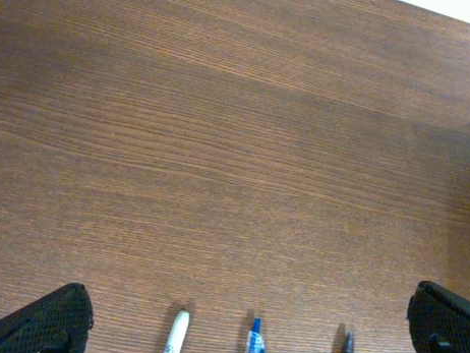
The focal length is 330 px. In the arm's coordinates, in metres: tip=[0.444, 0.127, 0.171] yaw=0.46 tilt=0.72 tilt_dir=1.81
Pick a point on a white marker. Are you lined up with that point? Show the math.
White marker: pixel (180, 325)
Where the gripper would land if lowered straight down: (209, 277)
Gap right in the picture ≈ -0.020 m
Gap up in the picture ≈ -0.035 m
Picture right, in the arm's axes = (cos(yaw), sin(yaw)) = (cos(0.46), sin(0.46)) = (0.896, 0.444)
Picture up, in the arm's axes = (-sin(yaw), cos(yaw)) = (-0.444, 0.896)
Move = gap right × picture right + gap up × picture up = -0.020 × (0.896, 0.444) + (-0.035) × (-0.444, 0.896) = (-0.002, -0.040) m
Goal = tip + move = (0.444, 0.127) + (-0.002, -0.040) = (0.442, 0.087) m
Distance to move = √((-0.002)² + (-0.040)²) = 0.040 m
Lined up (within 0.02 m)? 0.040 ≥ 0.02, so no
